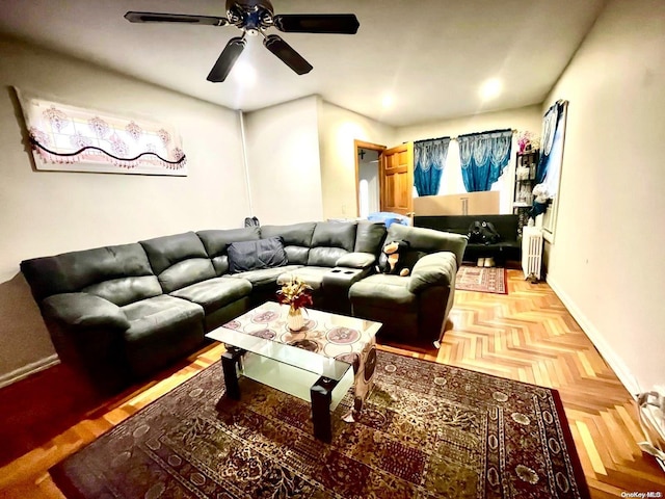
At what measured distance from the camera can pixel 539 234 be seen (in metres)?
3.51

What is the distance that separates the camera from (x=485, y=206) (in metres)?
4.98

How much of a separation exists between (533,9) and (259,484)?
3431 mm

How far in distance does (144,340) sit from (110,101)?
2.35m

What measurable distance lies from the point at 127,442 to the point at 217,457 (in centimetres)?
54

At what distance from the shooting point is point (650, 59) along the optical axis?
1.53 meters

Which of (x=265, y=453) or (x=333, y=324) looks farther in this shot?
(x=333, y=324)

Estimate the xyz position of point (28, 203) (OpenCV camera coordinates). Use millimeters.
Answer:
(-2425, -369, 2195)

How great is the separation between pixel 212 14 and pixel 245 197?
96.6 inches

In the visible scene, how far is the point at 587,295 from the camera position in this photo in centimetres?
234

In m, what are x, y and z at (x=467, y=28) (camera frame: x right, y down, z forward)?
(1.09, -1.78, 2.22)

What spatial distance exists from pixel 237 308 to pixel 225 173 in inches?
83.5

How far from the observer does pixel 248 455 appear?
1.35 metres

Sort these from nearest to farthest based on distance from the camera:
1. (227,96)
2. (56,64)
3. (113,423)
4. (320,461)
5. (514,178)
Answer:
(320,461) < (113,423) < (56,64) < (227,96) < (514,178)

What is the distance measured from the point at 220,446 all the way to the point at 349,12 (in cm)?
285

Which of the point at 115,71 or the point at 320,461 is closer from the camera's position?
the point at 320,461

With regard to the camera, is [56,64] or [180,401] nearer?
[180,401]

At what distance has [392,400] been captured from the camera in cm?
165

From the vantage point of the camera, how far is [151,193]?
3.00m

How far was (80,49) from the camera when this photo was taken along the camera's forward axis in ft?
7.42

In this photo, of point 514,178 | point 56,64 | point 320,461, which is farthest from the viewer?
point 514,178

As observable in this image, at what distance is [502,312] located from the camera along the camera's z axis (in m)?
2.77

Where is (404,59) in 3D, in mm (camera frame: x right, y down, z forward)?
(707, -1858, 2695)
